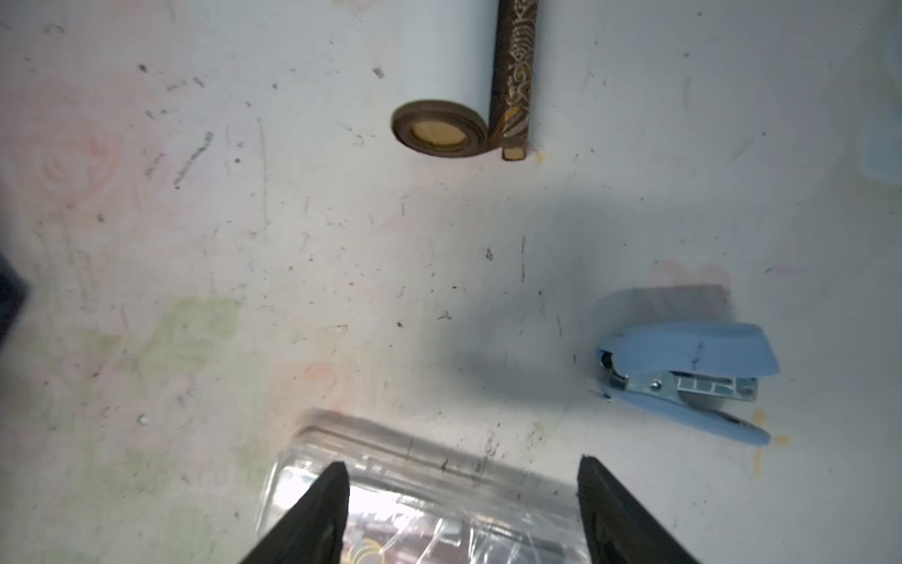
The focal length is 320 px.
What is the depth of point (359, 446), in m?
0.142
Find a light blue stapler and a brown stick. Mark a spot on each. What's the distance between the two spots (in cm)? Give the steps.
Light blue stapler: at (693, 371), depth: about 11.7 cm
Brown stick: at (516, 71), depth: about 12.5 cm
Gap in the image plane: about 12.7 cm
Depth gap = 12.5 - 11.7 = 0.8 cm
Straight-line distance = sqrt(gap in the image plane^2 + depth gap^2) = sqrt(12.7^2 + 0.8^2) = 12.7 cm
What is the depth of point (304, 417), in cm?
14.2
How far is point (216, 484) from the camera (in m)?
0.143
